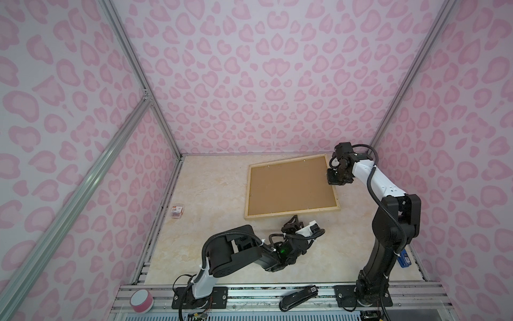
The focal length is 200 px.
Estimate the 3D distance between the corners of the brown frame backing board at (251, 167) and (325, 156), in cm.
40.8
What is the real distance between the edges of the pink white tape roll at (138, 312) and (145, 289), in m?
0.07
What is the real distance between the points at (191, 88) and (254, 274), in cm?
87.5
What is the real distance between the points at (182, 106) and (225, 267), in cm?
84.2
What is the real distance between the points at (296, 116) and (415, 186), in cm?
65.7
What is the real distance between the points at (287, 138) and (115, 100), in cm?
82.0
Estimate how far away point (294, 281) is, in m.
0.79
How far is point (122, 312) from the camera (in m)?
0.72
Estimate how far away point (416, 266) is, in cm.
82.7
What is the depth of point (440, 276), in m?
0.79
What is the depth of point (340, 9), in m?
0.73
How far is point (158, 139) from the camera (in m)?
1.06
